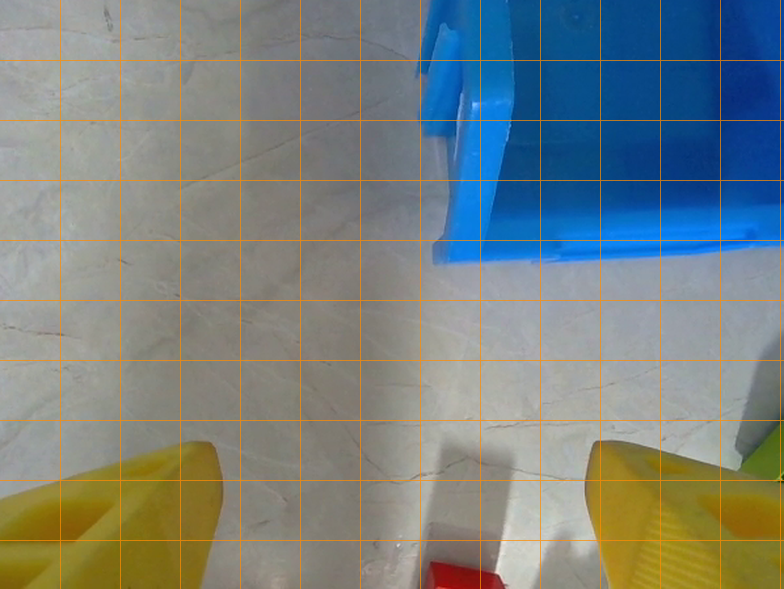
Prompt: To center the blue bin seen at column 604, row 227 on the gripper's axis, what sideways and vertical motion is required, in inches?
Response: 2.8 right and 0.3 up

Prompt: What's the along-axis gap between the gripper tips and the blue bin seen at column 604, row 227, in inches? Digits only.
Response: 4.0

